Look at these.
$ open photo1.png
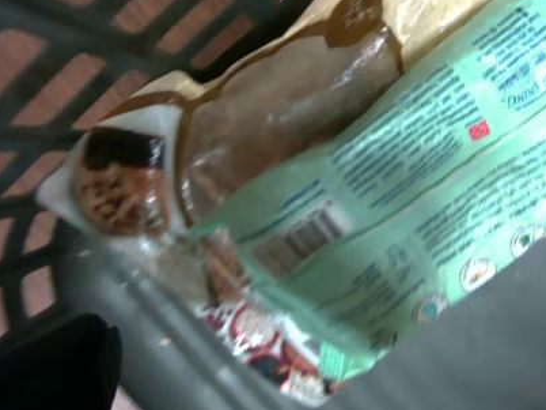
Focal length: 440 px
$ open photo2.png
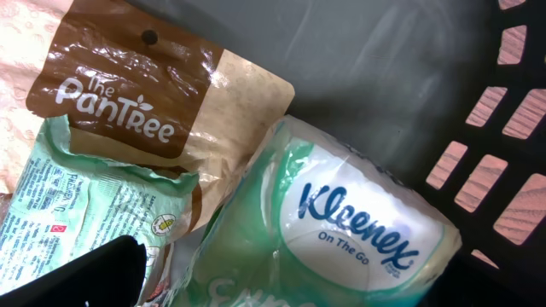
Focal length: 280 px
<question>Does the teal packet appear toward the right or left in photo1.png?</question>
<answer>right</answer>
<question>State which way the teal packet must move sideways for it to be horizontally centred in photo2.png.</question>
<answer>right</answer>
